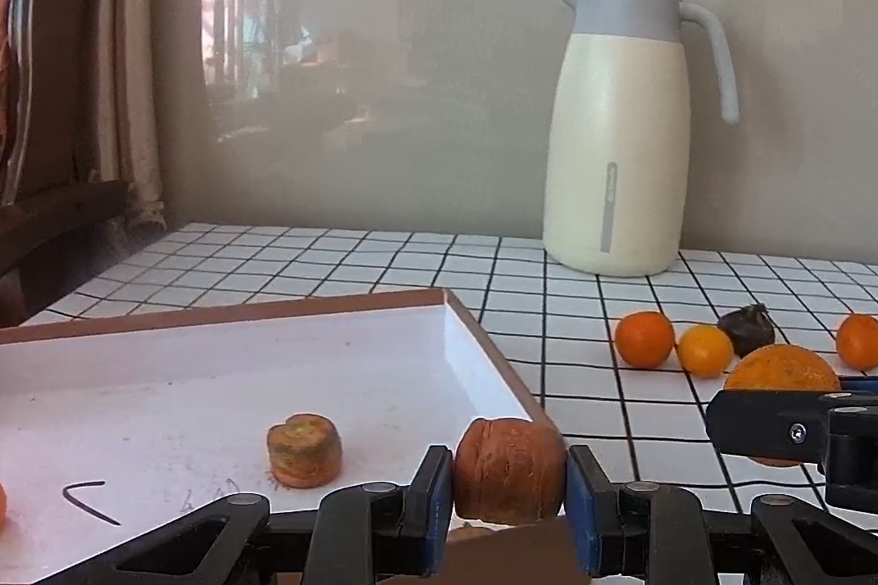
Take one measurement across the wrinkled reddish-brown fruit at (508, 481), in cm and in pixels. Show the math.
Real size ≈ 2.7 cm
Opposite edges: (507, 418), (510, 525)
Size in the image = √((510 − 507)² + (525 − 418)²) = 107 px
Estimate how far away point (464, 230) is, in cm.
69.6
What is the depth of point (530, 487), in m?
0.140
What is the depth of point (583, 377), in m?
0.389
